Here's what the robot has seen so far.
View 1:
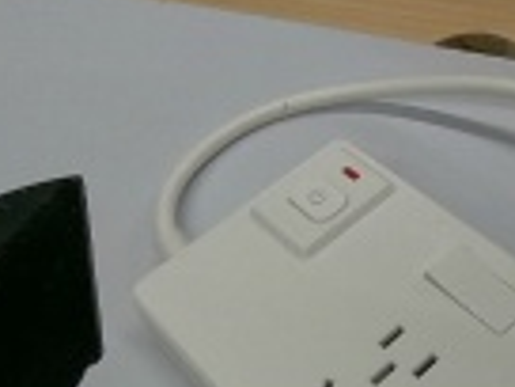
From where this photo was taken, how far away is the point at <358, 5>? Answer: 40.4 cm
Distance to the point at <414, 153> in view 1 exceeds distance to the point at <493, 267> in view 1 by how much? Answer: 7.1 cm
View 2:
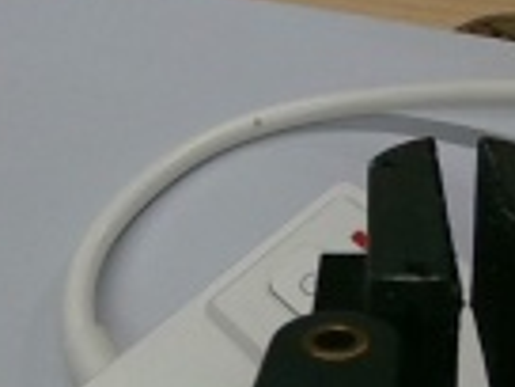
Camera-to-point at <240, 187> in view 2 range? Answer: 21.7 cm
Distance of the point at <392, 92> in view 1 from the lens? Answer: 30.8 cm
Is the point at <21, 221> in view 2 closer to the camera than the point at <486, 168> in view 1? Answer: yes
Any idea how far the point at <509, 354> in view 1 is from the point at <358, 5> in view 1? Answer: 23.9 cm
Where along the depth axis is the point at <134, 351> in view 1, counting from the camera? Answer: 26.8 cm
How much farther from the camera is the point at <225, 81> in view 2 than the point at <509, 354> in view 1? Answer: 4.0 cm
